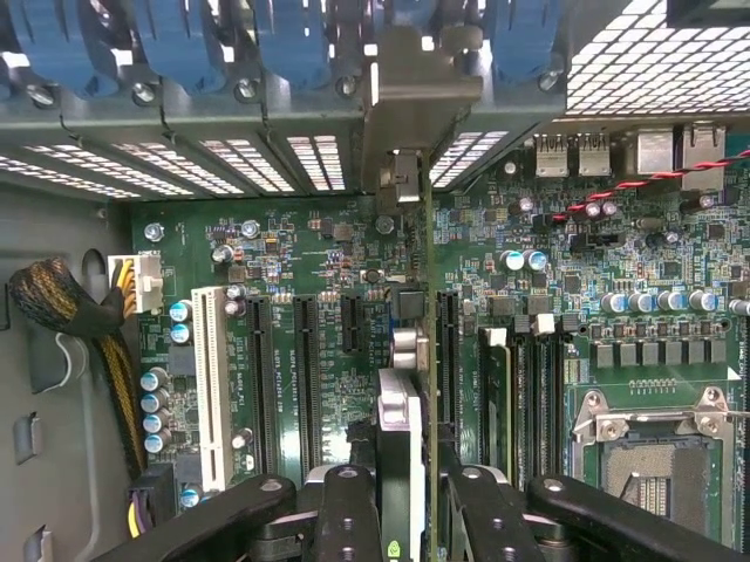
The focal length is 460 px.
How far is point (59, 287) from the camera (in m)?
0.134
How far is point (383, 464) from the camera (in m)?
0.117
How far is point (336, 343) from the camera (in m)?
0.205
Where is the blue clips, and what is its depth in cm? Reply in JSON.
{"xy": [292, 41], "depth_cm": 8.0}
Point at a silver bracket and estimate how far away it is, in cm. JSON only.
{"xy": [410, 88], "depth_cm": 8.7}
